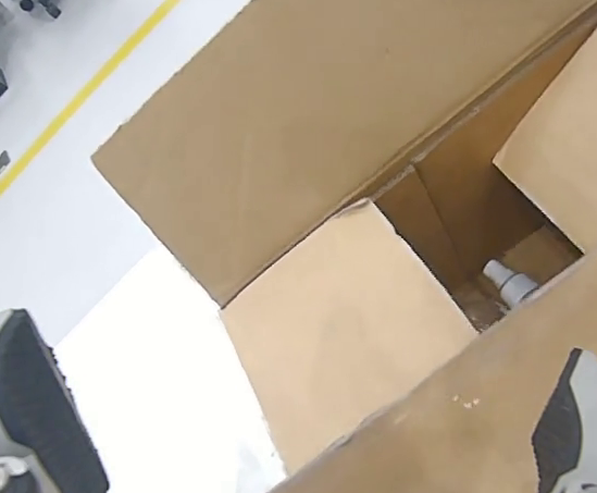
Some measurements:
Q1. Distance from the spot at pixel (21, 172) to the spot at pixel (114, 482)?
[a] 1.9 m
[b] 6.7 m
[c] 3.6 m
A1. a

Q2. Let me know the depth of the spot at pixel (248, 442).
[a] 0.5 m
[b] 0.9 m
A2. a

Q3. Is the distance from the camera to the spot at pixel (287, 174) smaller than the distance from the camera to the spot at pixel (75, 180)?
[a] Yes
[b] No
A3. a

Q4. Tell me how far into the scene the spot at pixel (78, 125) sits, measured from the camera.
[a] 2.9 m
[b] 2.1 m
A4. b

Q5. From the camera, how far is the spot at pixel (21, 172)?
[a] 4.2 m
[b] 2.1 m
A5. b

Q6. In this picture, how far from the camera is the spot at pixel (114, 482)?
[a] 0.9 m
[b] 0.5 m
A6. b

